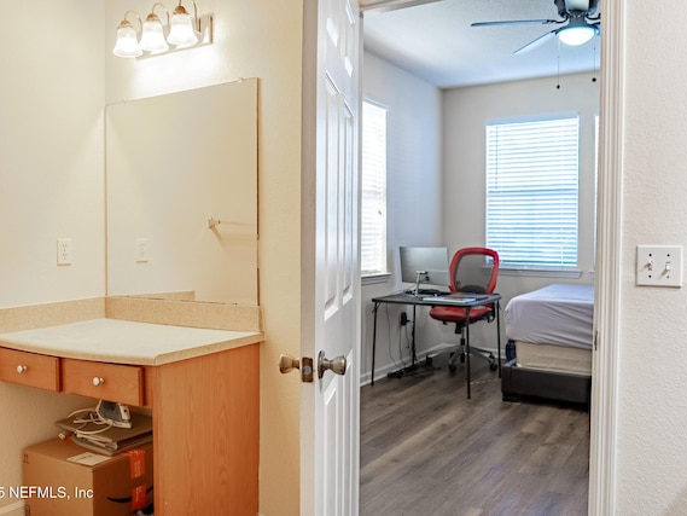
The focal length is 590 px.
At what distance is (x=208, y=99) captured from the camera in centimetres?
248

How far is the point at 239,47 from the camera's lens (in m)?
2.39

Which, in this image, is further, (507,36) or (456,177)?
(456,177)

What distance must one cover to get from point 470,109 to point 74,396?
184 inches

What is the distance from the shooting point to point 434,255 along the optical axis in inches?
198

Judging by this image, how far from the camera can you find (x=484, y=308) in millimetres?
5177

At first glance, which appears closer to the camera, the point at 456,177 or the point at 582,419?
the point at 582,419

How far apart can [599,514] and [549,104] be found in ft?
15.0

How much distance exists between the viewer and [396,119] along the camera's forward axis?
17.2 ft

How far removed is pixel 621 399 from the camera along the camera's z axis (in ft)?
5.61

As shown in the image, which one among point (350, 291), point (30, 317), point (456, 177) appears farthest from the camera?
point (456, 177)

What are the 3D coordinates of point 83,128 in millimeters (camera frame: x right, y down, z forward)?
(-1165, -580, 2668)

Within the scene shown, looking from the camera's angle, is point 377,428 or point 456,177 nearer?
point 377,428

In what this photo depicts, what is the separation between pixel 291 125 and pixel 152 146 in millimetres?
756

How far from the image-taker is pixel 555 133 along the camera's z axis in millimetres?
5552

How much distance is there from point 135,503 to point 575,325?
299 centimetres

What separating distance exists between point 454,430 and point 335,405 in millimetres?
2233

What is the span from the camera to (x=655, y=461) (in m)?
1.68

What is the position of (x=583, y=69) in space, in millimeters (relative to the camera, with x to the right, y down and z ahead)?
(2162, -1694, 5325)

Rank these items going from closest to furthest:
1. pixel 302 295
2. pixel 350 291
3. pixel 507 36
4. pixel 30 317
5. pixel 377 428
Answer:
pixel 302 295 → pixel 350 291 → pixel 30 317 → pixel 377 428 → pixel 507 36

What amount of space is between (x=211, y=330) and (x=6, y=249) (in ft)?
2.87

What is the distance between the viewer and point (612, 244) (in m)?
1.69

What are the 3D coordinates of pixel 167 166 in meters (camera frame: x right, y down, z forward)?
(-0.78, -0.41, 2.63)
